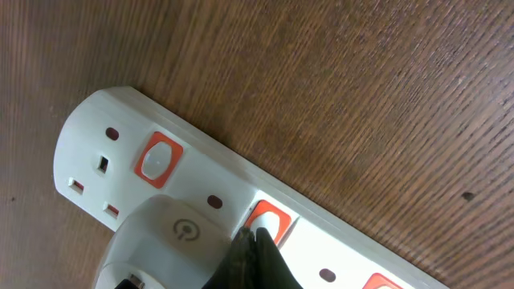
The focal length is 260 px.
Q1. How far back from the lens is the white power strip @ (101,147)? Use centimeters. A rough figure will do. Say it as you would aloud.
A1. Twelve centimetres.

